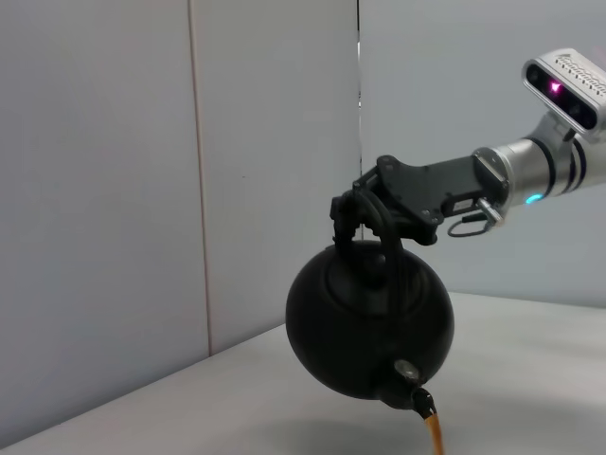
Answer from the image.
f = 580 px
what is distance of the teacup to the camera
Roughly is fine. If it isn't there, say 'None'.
None

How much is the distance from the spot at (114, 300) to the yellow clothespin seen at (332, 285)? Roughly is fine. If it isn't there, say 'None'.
None

